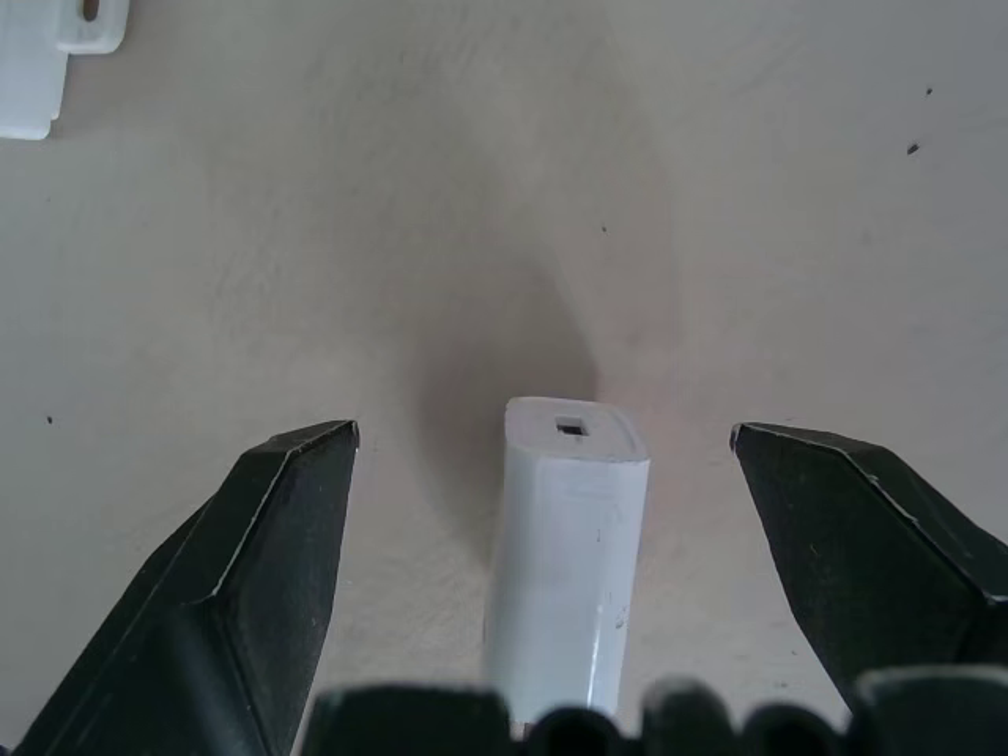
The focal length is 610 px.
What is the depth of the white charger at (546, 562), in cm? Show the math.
Real span ≈ 2.3 cm
Opposite edges: (493, 557), (634, 571)
Span in pixels = √((634 - 493)² + (571 - 557)²) = 142 px
Distance from the camera = focal length · real span / span in pixels = 610 · 2.3 / 142 = 9.9 cm
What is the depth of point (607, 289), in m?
0.118
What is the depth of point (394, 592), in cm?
12.9
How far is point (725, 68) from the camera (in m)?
0.110
